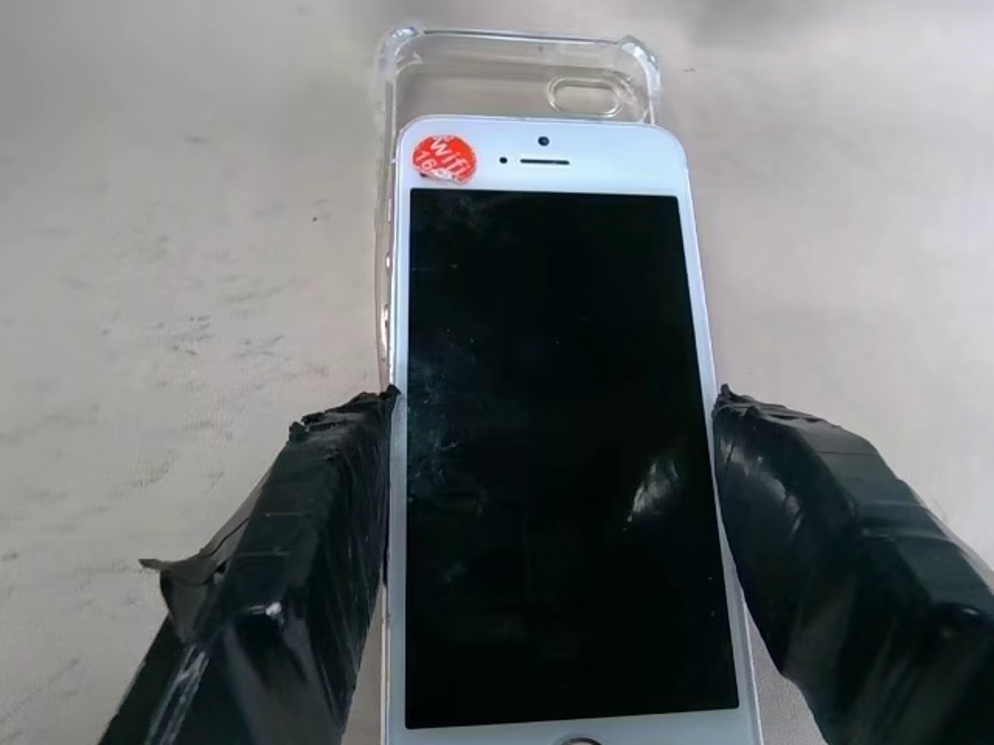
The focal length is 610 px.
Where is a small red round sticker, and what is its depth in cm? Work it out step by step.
Location: (443, 155)
Endpoints: (412, 159), (476, 159)
Size in the image = 476 - 412 = 64 px
Physical size ≈ 1.2 cm
Distance = focal length · physical size / size in the image = 610 · 1.2 / 64 = 11.4 cm
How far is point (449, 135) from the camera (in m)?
0.12
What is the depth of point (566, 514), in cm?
9.4
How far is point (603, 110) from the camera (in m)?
0.14
